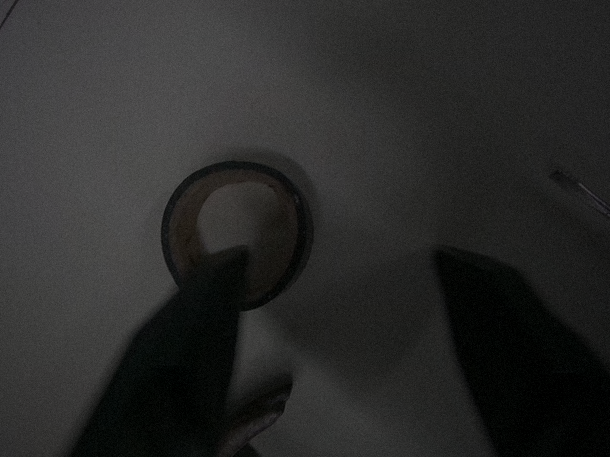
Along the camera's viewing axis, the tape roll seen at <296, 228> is 0.10 metres out.
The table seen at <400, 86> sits 0.11 metres from the camera.
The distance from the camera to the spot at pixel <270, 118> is 0.11 metres.
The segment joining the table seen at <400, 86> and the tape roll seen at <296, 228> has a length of 0.05 metres.
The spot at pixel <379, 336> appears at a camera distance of 0.11 metres.
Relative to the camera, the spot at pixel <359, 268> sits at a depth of 0.11 metres.
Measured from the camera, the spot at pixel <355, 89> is 0.11 metres away.
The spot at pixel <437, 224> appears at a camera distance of 0.10 metres.
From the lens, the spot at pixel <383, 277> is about 0.11 metres away.
